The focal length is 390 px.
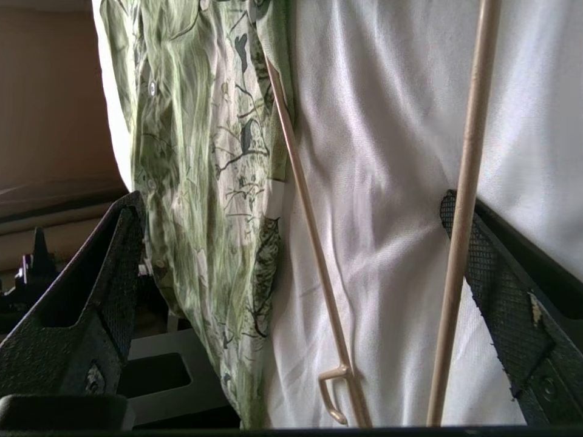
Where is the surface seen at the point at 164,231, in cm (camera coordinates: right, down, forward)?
(-14.8, 1.5, 44.9)

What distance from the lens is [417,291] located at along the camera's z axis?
0.383 feet

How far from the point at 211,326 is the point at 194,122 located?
0.185 metres

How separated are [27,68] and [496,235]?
5.289 feet

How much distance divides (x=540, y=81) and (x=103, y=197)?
1638mm

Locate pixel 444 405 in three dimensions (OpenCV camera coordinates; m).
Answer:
(0.043, 0.053, 0.112)

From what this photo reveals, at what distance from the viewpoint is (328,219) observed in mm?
154

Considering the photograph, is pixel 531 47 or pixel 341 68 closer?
pixel 531 47

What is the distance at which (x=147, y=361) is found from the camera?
509 millimetres

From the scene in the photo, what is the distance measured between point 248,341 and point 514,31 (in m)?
0.206

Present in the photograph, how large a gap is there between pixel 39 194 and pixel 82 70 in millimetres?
482

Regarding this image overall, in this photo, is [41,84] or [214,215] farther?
[41,84]

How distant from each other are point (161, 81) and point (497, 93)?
0.331 m

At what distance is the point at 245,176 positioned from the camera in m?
0.234

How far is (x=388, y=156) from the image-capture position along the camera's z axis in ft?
0.388

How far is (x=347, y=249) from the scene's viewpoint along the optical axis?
14.5 cm

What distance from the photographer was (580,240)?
0.075m

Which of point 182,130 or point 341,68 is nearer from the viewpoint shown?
point 341,68

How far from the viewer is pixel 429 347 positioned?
0.116 meters

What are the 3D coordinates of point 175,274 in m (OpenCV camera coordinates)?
(-0.135, 0.065, 0.448)

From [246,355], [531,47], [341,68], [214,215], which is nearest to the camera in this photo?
[531,47]

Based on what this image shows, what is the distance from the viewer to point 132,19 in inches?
17.28

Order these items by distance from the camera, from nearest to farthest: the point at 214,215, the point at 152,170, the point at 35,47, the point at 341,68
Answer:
the point at 341,68 < the point at 214,215 < the point at 152,170 < the point at 35,47
